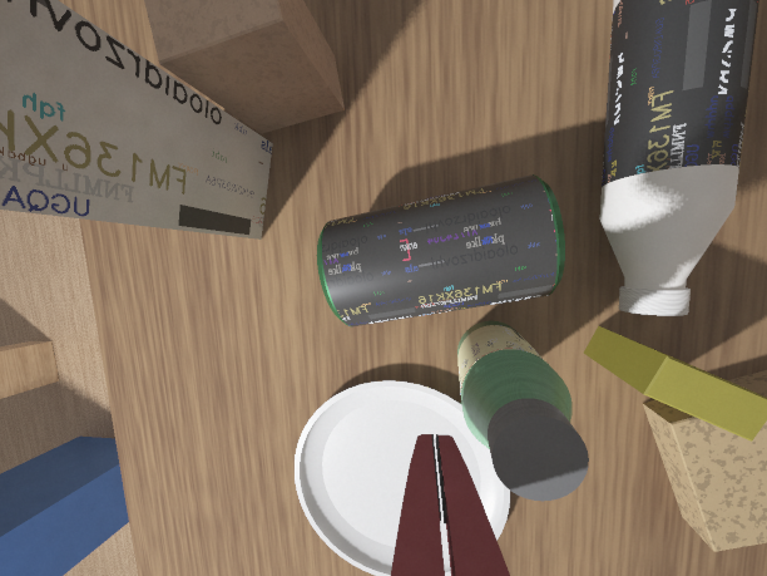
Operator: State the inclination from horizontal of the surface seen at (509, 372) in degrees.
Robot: Approx. 66°
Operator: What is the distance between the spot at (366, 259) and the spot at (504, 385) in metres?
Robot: Approx. 0.086 meters
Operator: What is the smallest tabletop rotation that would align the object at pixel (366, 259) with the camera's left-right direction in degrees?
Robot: Approx. 11°
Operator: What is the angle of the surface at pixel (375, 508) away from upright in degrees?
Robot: Approx. 90°
